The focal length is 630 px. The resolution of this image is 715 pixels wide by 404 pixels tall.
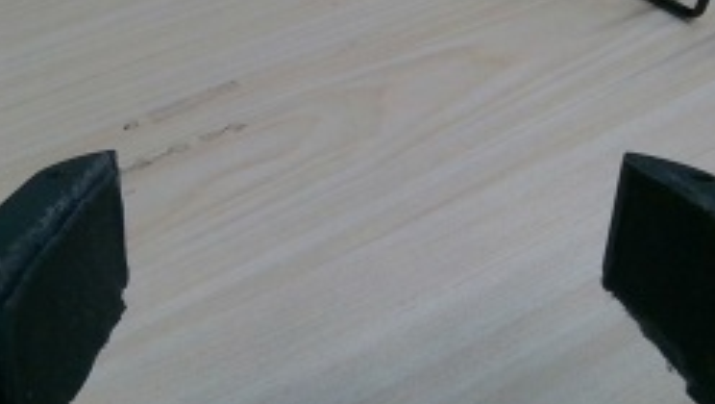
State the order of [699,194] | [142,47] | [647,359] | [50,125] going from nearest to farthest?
[699,194] < [647,359] < [50,125] < [142,47]

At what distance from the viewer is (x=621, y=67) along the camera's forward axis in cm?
25.5

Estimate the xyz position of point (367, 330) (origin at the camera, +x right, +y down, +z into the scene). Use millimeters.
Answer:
(3, 38, 189)

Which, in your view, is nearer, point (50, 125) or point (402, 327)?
point (402, 327)

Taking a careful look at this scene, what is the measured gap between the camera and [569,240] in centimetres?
20.5

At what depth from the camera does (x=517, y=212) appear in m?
0.213

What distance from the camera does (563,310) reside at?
0.623ft

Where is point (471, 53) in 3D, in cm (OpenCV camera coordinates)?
(4.8, -6.4, 26.7)

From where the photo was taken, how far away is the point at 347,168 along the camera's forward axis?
230 mm

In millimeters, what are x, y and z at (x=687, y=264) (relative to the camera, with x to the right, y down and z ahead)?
(44, 8, 88)

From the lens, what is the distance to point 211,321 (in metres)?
0.194

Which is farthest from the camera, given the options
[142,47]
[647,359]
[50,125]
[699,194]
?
[142,47]

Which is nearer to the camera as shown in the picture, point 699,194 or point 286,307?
point 699,194

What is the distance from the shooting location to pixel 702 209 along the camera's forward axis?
84 mm

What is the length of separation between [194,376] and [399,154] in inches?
4.15

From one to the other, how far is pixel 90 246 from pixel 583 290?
0.494 ft

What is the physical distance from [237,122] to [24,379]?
0.188 meters

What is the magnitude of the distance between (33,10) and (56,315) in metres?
0.296

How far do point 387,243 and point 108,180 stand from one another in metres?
0.127

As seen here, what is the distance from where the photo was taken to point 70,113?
260 millimetres

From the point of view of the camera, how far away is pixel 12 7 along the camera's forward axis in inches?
12.50

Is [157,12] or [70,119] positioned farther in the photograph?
[157,12]

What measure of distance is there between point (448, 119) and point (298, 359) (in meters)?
0.109
